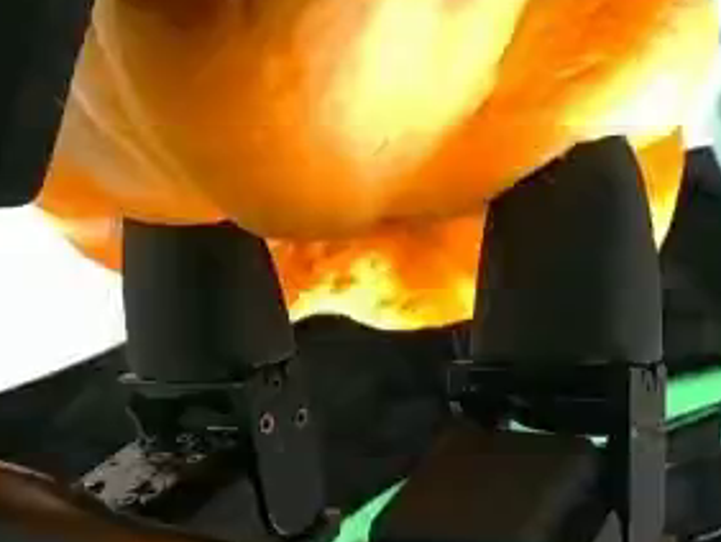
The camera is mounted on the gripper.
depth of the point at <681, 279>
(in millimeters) It's 880 mm away.
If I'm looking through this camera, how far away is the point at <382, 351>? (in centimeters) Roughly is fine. I'd say 84 cm.
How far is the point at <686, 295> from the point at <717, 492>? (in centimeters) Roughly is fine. Roughly 275 cm in a straight line.
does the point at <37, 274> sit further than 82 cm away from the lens no
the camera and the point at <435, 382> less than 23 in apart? no
